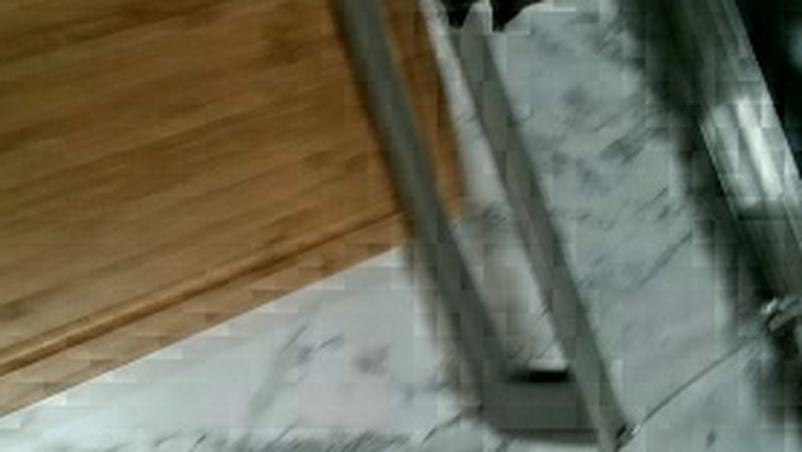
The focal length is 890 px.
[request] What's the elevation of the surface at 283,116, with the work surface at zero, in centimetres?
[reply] 1.6 cm
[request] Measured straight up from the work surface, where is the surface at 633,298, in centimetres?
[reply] 0.0 cm
